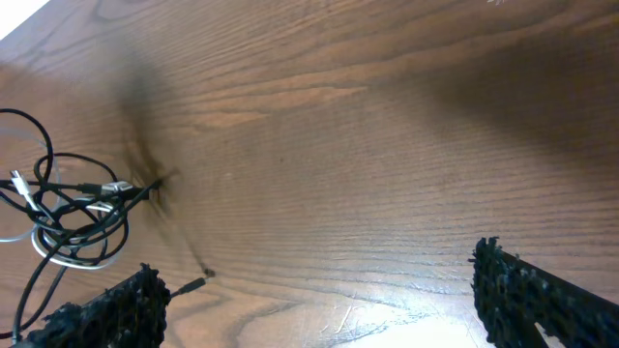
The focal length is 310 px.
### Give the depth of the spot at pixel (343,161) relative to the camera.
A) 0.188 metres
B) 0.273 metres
B

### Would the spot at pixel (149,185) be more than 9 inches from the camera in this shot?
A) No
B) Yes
B

